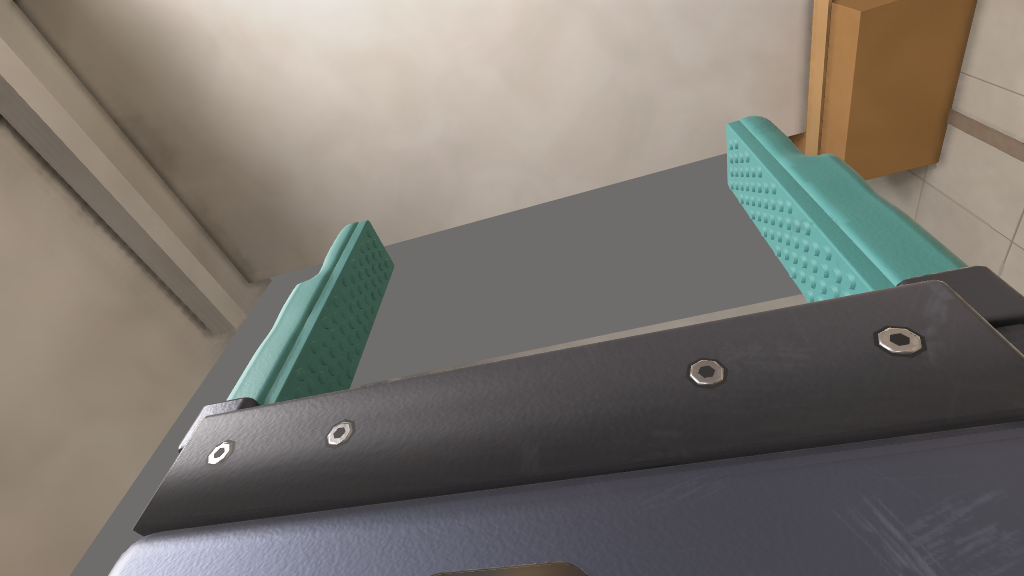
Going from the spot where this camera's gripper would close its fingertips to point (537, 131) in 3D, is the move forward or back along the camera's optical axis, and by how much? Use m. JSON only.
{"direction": "forward", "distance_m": 1.833}

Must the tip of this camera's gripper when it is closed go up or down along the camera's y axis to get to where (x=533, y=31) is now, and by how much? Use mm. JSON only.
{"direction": "up", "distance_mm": 915}

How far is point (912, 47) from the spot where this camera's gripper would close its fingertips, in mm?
1958

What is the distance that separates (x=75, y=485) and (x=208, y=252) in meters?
1.11

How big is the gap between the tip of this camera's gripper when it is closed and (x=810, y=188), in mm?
74

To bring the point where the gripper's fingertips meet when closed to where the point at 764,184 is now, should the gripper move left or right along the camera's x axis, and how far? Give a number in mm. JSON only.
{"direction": "right", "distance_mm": 50}

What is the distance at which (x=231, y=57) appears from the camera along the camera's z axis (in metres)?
1.83

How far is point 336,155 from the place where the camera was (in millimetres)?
2070

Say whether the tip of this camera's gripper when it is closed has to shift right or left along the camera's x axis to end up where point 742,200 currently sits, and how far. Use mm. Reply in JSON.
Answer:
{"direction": "right", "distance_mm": 54}

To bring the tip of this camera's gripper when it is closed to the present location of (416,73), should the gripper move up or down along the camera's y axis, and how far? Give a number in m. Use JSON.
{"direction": "up", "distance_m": 0.806}

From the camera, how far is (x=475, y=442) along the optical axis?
0.198 feet

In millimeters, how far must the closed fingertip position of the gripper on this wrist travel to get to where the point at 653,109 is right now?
1976

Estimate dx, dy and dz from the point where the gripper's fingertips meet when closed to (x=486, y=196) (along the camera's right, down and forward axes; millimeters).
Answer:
(-125, -390, 2025)

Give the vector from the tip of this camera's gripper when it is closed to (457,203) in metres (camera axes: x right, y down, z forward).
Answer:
(-0.261, -0.363, 2.051)

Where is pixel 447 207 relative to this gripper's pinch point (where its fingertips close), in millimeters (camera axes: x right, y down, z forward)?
(-309, -347, 2065)

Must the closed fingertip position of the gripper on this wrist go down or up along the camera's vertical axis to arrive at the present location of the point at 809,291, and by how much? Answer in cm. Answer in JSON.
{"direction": "down", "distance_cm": 2.8}

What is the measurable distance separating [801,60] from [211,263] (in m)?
2.70

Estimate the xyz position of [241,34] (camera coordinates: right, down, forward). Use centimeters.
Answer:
(-101.0, -94.7, 178.2)

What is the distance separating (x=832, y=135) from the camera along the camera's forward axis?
175.5 cm

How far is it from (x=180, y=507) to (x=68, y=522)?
2142mm
